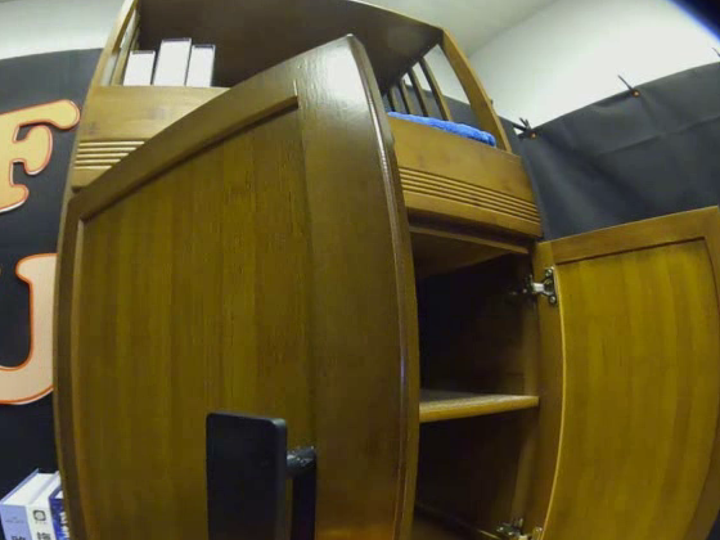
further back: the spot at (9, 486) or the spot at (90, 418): The spot at (9, 486)
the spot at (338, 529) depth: 118 mm
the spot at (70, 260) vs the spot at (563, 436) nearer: The spot at (70, 260)
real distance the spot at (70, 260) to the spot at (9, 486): 650 mm
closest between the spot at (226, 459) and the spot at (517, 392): The spot at (226, 459)
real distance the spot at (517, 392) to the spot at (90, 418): 497 mm
